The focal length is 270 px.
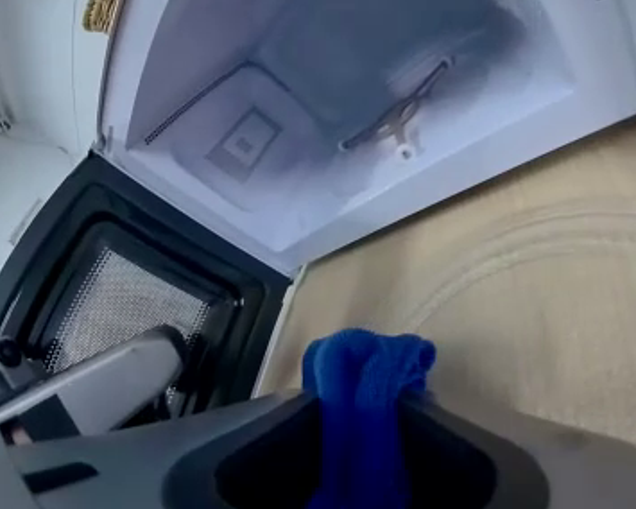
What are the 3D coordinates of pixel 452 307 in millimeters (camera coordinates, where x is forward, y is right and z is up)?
(143, 78, -31)

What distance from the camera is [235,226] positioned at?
270 mm

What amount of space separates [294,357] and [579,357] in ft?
0.72

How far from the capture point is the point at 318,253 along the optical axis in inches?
10.69

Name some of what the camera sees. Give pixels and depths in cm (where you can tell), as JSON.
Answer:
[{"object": "cloth", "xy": [357, 400], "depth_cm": 9.2}, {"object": "plate", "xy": [622, 348]}, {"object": "three-armed roller ring", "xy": [400, 115]}]

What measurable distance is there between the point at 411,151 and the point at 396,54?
23.4 cm

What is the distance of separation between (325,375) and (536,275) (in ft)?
0.38

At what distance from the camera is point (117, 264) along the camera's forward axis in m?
0.22

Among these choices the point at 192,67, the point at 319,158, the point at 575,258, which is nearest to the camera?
the point at 575,258

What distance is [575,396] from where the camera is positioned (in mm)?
71

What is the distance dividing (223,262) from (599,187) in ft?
0.98

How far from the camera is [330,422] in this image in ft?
0.30

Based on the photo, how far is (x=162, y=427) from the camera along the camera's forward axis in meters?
0.07

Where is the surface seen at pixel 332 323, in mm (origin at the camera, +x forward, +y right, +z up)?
(228, 12, -59)

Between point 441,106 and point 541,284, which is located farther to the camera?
point 441,106

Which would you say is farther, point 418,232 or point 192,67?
point 192,67

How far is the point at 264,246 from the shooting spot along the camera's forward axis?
28.4 cm

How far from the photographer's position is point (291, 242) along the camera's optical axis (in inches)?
10.77
